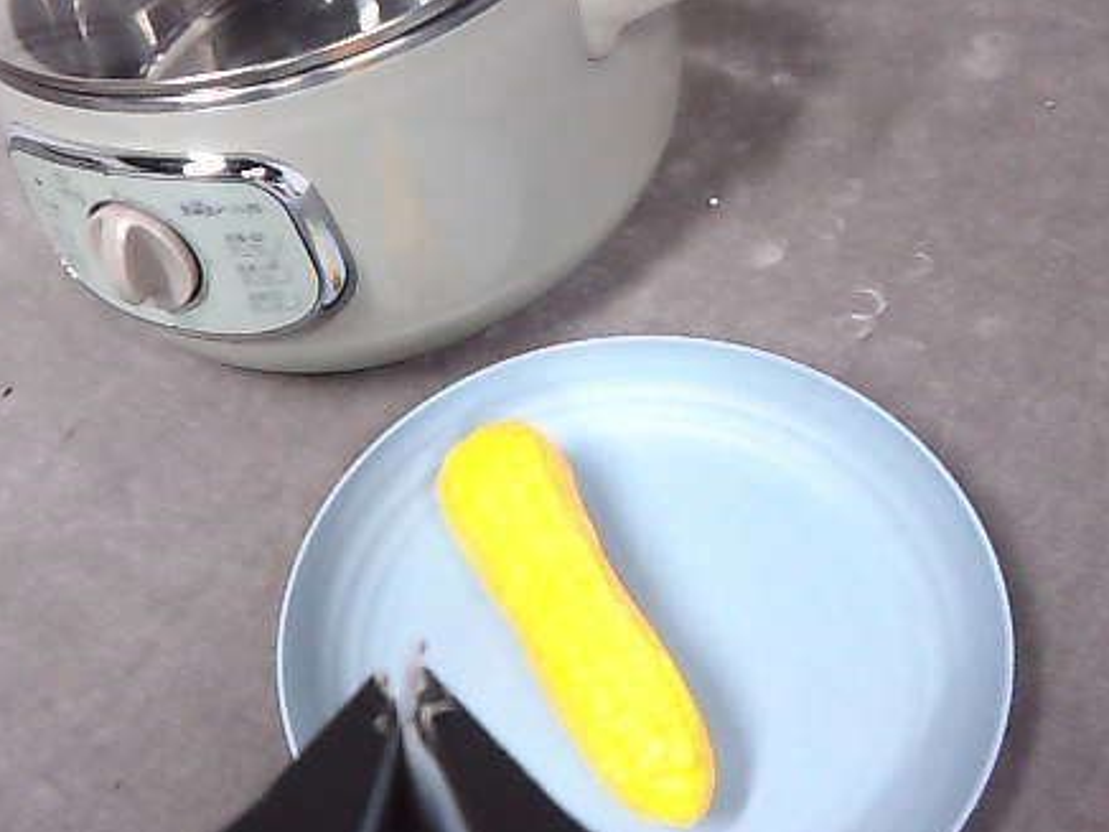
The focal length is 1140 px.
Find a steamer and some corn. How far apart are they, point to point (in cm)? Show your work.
Steamer: at (408, 153), depth: about 33.0 cm
Corn: at (573, 619), depth: about 32.2 cm
Offset in the image plane: about 14.1 cm
Depth offset = 33.0 - 32.2 = 0.8 cm
Distance = sqrt(offset in the image plane^2 + depth offset^2) = sqrt(14.1^2 + 0.8^2) = 14.1 cm
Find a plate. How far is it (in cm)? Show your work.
Location: (868, 561)
Edge pixels: (345, 476), (1003, 743)
Apparent size = sqrt((1003 - 345)^2 + (743 - 476)^2) = 710 px
True size: about 19.9 cm
Distance from the camera = focal length * true size / apparent size = 1140 * 19.9 / 710 = 32.0 cm
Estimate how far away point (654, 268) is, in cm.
42.5
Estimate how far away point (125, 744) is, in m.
0.363
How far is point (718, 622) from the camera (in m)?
0.338
